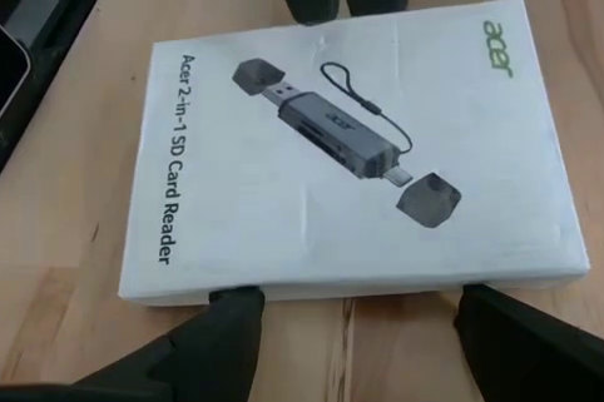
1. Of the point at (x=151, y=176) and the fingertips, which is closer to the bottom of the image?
the fingertips
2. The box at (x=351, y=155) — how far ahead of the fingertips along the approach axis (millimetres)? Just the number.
16
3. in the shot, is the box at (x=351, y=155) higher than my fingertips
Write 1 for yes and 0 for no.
1
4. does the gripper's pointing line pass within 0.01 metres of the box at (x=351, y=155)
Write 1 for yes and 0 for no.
0
